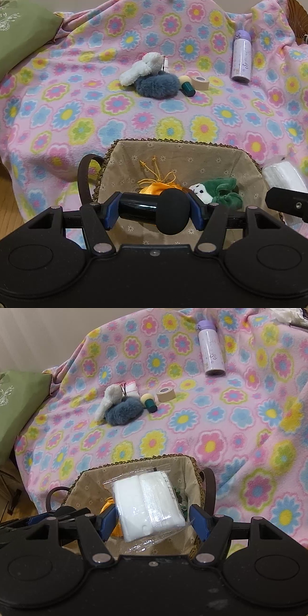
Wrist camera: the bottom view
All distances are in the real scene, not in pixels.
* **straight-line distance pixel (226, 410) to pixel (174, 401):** 5.7 in.
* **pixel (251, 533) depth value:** 2.7 in.
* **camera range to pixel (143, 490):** 5.4 in.
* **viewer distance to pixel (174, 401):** 16.9 in.
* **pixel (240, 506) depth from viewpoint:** 10.5 in.
